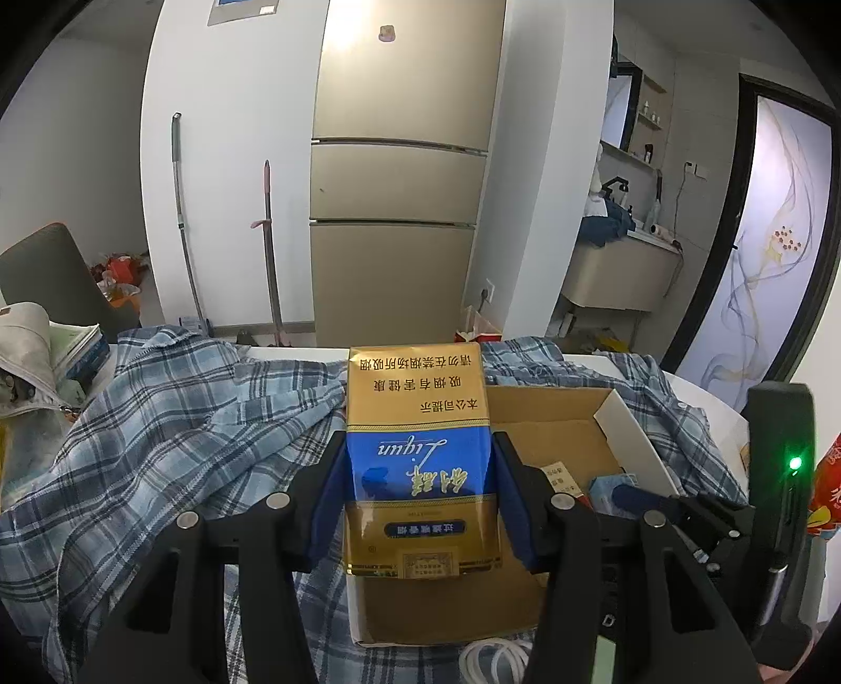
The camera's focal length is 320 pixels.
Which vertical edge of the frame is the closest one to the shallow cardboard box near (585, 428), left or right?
right
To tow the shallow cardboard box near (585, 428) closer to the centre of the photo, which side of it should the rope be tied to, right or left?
left
